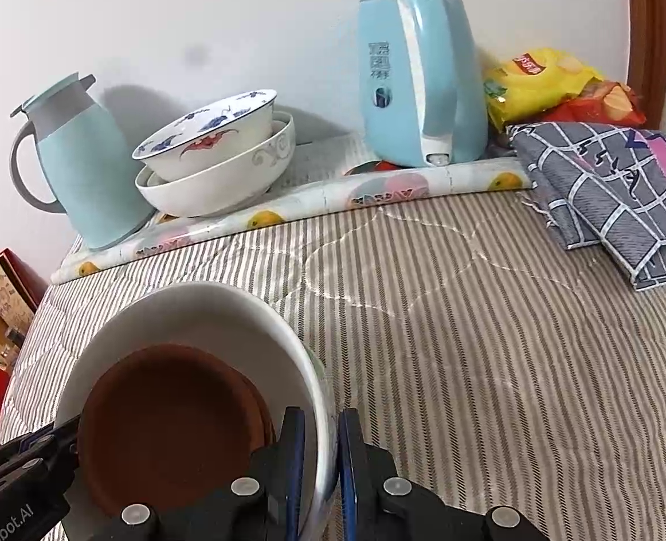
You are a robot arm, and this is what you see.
Prompt: If you stretched a string from the surface at 156,136 straight to the surface at 265,212, how long would it be, in cm?
Response: 20.9 cm.

Prompt: Order the surface at 265,212 and the surface at 183,465 by distance to the camera: which is closest?
Response: The surface at 183,465.

Prompt: what's the real distance the surface at 394,204 to the surface at 242,120
[cm]
Response: 17.0 cm.

